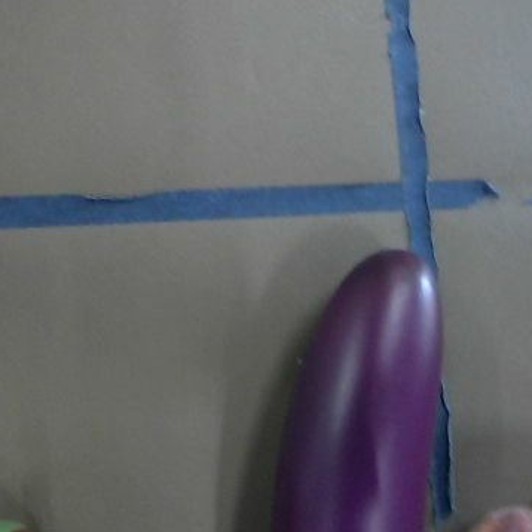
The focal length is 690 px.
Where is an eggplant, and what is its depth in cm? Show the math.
Position in the image: (364, 401)
Edge pixels: (296, 387), (437, 403)
Apparent span = sqrt((437 - 296)^2 + (403 - 387)^2) = 142 px
Physical span ≈ 4.0 cm
Distance = focal length * physical span / apparent span = 690 * 4.0 / 142 = 19.4 cm
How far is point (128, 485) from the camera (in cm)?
20.4
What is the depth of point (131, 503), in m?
0.203
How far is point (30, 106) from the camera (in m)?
0.215
